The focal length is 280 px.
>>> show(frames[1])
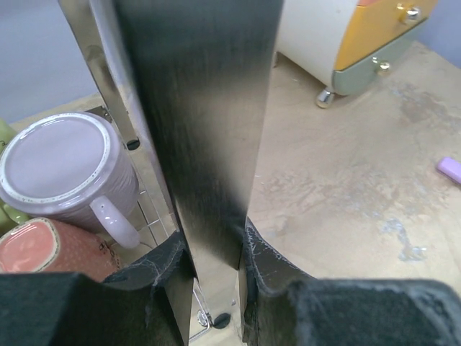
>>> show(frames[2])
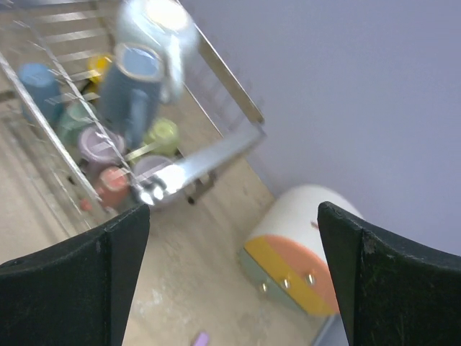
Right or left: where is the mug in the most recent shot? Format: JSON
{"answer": "left"}

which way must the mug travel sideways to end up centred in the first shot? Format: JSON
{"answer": "right"}

